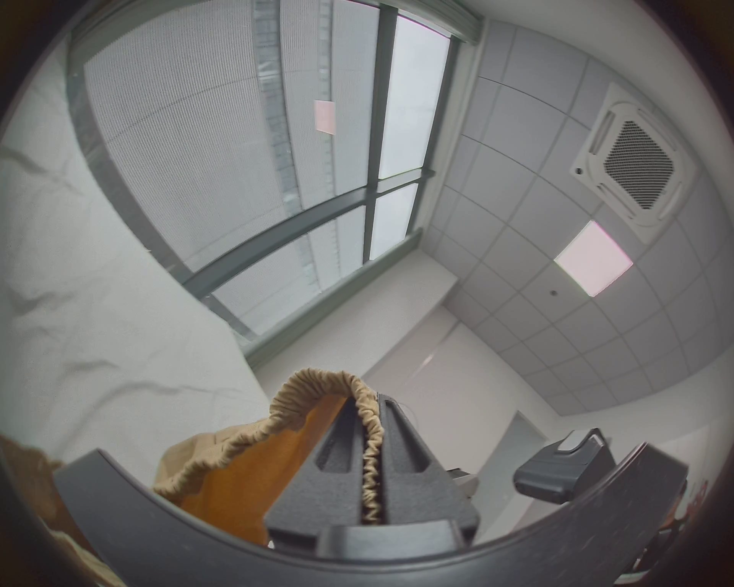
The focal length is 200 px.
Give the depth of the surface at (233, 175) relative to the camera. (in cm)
I'd say 84.1 centimetres.

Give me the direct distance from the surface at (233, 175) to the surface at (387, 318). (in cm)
That's roughly 197.0 centimetres.

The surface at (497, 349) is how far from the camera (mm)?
2850 millimetres, roughly.

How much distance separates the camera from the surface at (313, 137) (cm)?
Approximately 100.7 centimetres.

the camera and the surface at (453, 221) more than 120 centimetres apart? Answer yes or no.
Yes

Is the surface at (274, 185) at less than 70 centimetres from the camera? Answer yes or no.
No

